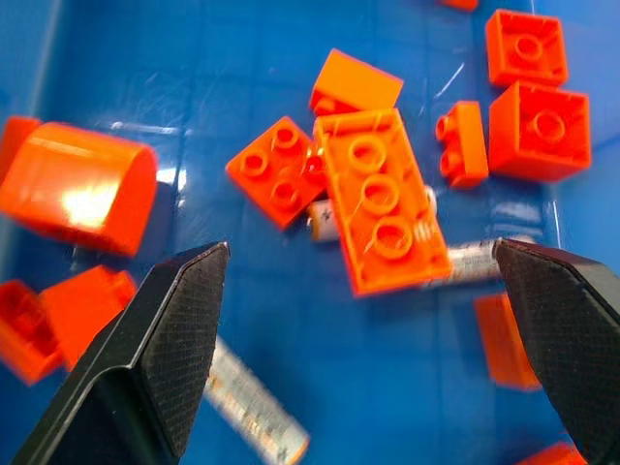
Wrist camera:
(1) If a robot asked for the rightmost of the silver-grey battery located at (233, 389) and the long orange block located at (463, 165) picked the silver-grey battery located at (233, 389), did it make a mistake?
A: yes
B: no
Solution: A
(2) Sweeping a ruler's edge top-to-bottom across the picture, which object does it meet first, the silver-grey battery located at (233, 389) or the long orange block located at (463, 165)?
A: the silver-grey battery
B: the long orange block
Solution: B
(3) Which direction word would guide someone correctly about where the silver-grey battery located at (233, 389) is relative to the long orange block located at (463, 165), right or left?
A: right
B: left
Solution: B
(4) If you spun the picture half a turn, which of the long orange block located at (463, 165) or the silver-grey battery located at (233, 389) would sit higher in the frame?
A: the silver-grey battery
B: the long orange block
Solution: A
